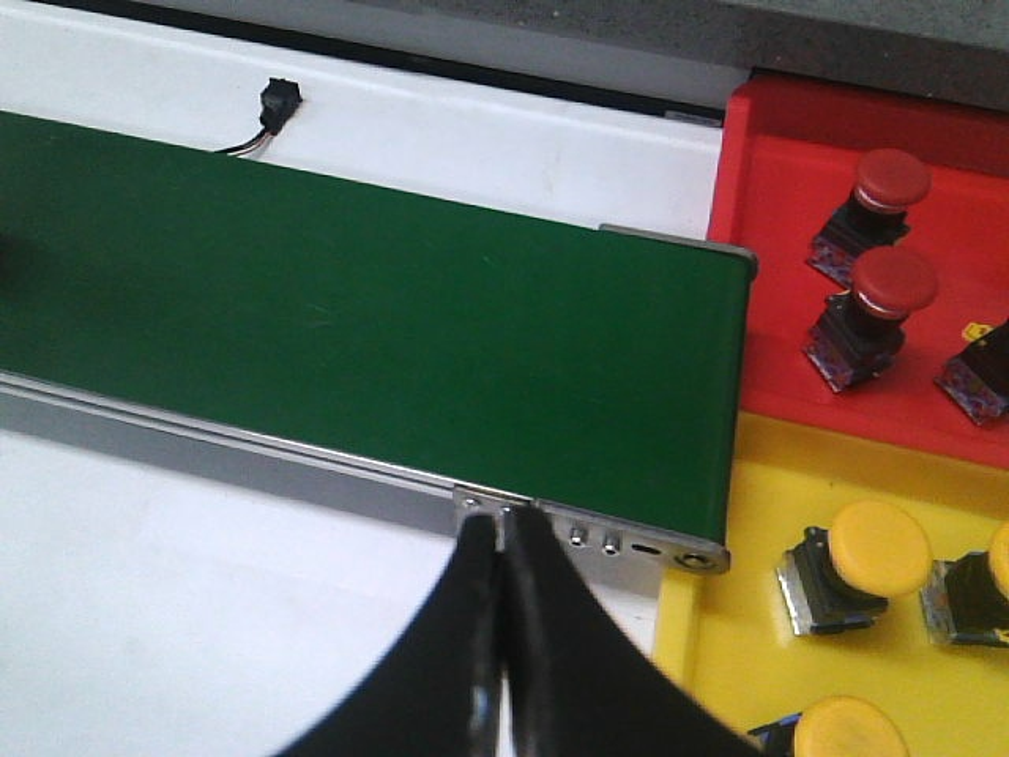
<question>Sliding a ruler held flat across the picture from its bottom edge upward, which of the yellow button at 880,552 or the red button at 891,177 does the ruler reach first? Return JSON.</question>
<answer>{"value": "the yellow button"}</answer>
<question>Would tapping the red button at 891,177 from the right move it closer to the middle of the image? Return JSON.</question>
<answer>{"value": "yes"}</answer>
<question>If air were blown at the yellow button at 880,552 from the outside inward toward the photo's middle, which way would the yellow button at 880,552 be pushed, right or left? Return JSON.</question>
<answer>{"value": "left"}</answer>
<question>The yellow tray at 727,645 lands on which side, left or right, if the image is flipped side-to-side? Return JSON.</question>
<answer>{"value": "left"}</answer>
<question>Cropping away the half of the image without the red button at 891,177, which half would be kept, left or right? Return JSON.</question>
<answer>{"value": "right"}</answer>
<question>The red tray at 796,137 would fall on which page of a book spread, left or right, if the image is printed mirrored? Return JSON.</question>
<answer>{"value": "left"}</answer>
